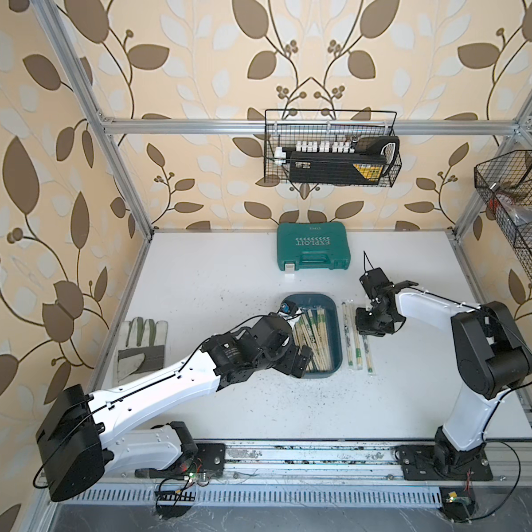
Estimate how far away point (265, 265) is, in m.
1.115
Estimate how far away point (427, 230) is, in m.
1.239
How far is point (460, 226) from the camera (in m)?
1.220
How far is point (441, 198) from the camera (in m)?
1.155
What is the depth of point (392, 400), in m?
0.847
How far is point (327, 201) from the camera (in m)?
1.155
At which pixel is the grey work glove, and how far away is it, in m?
(141, 349), 0.934 m
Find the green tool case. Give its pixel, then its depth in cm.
(301, 245), 111.7 cm
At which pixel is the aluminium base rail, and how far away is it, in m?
(275, 464), 0.766 m
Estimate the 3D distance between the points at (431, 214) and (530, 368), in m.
0.787
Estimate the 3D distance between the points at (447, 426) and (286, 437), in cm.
36.3
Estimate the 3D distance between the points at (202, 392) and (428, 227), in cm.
105.6
